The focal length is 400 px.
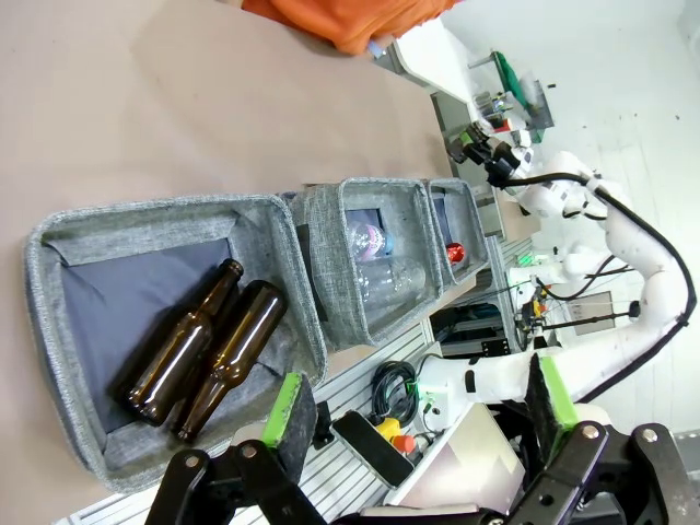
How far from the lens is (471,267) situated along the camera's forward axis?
3.030ft

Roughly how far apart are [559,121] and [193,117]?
3882 mm

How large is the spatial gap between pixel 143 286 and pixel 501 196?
1.897 metres

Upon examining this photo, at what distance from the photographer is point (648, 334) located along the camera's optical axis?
60.9cm

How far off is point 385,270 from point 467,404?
487 mm

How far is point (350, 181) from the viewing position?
19.87 inches

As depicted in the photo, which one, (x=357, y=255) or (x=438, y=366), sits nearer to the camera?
(x=357, y=255)

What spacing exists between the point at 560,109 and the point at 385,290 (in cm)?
365.8

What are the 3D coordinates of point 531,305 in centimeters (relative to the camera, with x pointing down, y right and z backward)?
(20.9, 101.5, -206.3)

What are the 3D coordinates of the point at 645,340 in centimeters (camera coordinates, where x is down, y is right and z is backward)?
(14.0, 57.3, -60.9)

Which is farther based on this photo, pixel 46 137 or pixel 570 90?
pixel 570 90

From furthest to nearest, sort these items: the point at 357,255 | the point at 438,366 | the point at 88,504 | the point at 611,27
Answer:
the point at 611,27 → the point at 438,366 → the point at 357,255 → the point at 88,504

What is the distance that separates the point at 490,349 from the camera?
201.7 centimetres

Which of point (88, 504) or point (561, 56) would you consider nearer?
point (88, 504)

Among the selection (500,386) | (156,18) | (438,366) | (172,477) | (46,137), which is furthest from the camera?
(438,366)

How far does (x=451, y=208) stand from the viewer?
100.1 centimetres

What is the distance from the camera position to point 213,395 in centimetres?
38.0

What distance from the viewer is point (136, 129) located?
379 millimetres

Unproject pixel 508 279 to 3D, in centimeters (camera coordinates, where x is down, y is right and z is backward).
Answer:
(5.8, 82.4, -195.9)

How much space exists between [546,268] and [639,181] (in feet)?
6.849

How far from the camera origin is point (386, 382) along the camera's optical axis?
87.9 cm

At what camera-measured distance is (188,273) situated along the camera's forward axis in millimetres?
408

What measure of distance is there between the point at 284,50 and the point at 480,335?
1.877 m
